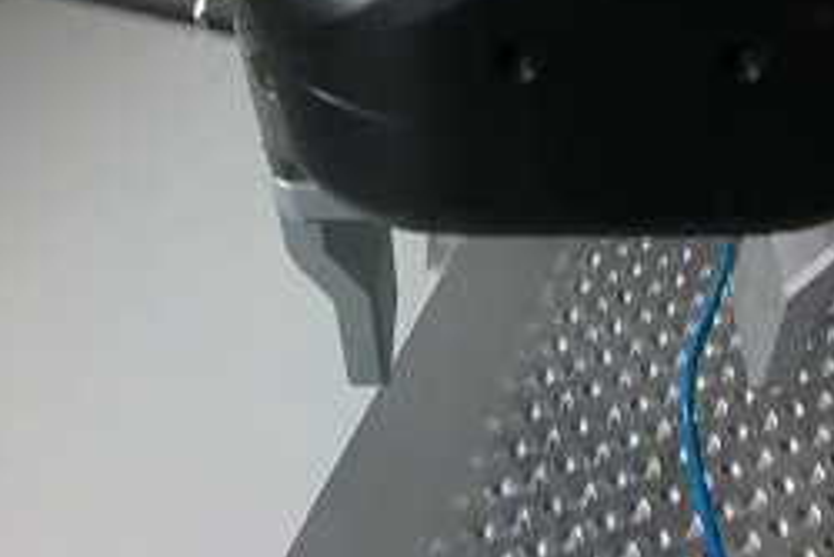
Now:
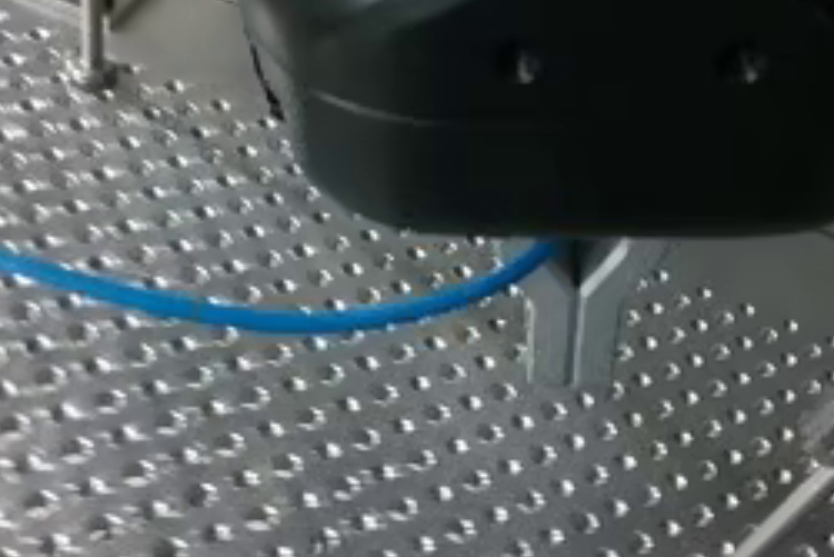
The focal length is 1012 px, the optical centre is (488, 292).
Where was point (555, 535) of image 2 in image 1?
out of view
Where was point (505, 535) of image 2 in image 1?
out of view
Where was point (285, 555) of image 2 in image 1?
out of view
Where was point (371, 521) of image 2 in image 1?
out of view
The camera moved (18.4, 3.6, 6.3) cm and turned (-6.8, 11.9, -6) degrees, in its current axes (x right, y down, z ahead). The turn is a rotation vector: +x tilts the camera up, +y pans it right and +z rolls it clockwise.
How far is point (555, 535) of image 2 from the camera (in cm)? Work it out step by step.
Same point in image 1: out of view, so can't triangulate
Estimated depth: about 33.7 cm
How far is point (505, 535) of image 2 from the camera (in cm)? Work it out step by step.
Same point in image 1: out of view, so can't triangulate
Estimated depth: about 33.2 cm
